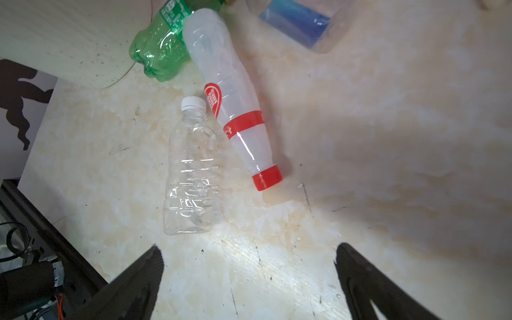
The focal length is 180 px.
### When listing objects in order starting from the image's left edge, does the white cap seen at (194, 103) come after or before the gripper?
Before.

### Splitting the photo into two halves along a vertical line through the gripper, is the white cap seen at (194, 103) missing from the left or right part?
Right.

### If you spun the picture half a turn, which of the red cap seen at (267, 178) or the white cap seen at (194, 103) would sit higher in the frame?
The red cap.

